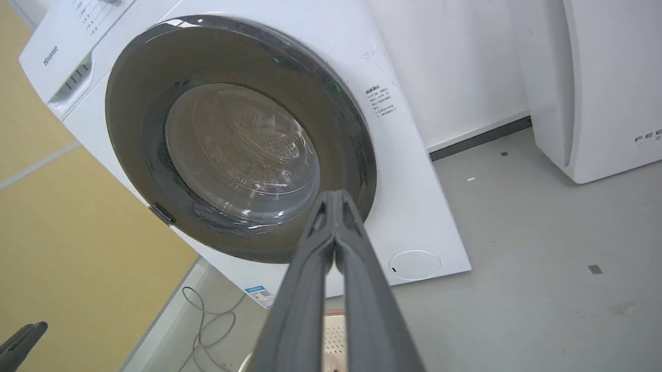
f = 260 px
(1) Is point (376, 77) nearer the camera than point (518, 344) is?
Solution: yes
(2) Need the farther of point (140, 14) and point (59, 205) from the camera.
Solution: point (59, 205)
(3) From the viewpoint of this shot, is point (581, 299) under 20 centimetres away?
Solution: no
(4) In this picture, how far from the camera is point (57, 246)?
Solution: 82.8 centimetres
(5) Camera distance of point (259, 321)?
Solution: 82.3 centimetres
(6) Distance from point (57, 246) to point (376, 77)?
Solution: 115.6 centimetres
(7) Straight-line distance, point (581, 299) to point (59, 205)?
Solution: 148.4 centimetres
